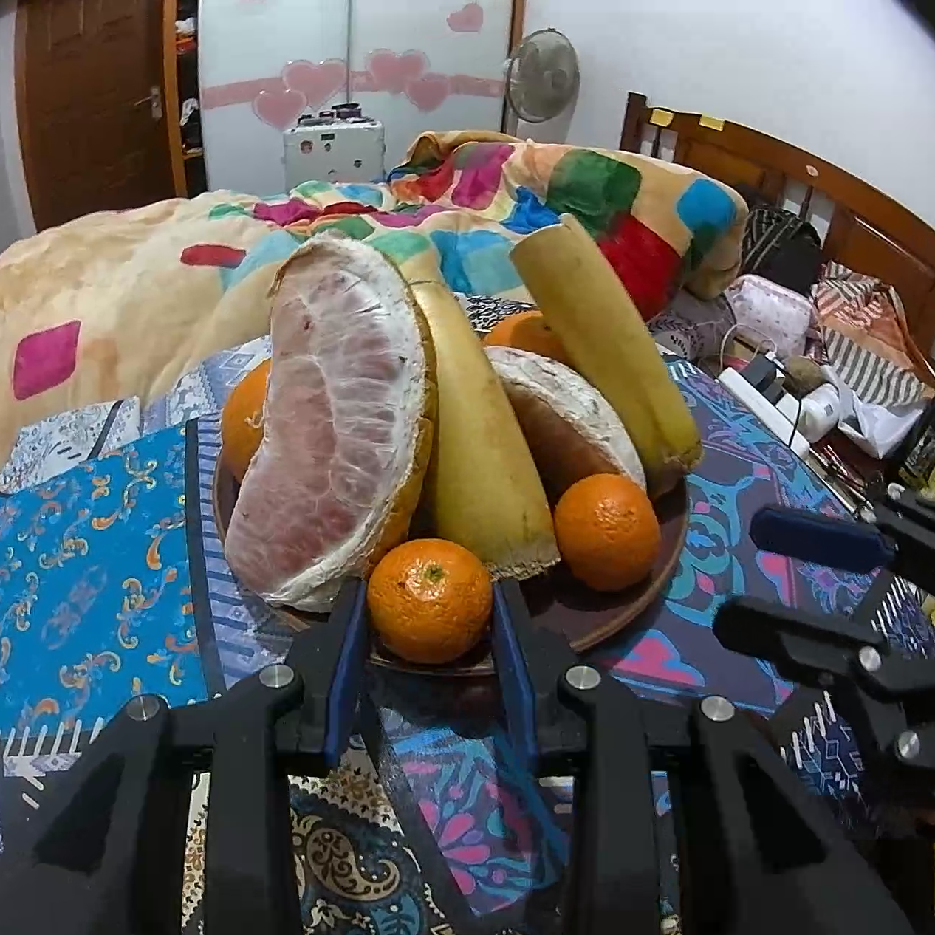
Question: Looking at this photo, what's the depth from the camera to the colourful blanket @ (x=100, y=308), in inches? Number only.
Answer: 14.3

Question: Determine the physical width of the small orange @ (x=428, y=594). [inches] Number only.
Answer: 1.2

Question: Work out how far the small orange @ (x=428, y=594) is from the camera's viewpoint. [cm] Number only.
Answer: 10.6

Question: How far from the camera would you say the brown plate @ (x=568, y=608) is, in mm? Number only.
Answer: 135

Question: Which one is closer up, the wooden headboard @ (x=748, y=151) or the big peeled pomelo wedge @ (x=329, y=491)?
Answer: big peeled pomelo wedge

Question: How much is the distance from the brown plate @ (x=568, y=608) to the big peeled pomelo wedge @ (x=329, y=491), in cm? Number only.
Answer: 8.2

